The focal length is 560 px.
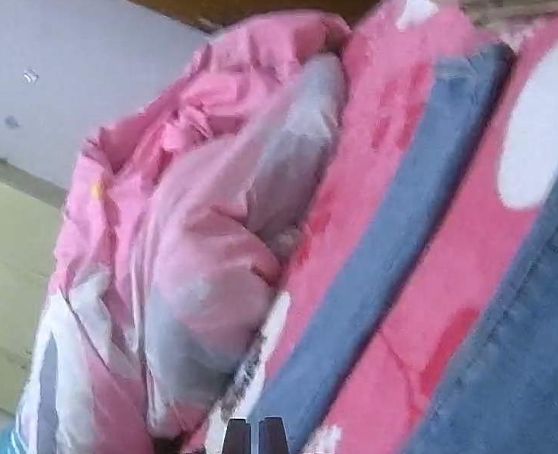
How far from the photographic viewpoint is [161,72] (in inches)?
105.02

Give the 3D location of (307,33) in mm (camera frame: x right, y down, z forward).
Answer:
(57, -375, 1061)

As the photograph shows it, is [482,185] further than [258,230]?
No

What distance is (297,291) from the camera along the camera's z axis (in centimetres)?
62.4

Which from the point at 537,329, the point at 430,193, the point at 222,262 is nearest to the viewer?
the point at 537,329

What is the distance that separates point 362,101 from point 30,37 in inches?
94.20

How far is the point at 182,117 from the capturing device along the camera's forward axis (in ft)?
3.566

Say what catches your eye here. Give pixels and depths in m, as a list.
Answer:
- crumpled pink quilt [199,231]: 0.703 m
- jeans [412,231]: 0.358 m

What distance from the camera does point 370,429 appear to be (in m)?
0.286

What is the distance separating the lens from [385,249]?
392 mm

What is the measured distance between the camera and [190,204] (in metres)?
0.738

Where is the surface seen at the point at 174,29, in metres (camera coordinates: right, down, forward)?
(-0.490, -0.963, 2.621)

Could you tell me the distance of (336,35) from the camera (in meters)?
1.101

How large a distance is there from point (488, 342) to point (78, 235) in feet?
2.870

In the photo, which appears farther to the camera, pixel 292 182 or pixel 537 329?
pixel 292 182

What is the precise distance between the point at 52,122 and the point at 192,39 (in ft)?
2.631

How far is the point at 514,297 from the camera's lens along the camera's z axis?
19.5 cm

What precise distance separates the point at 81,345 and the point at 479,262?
0.672 m
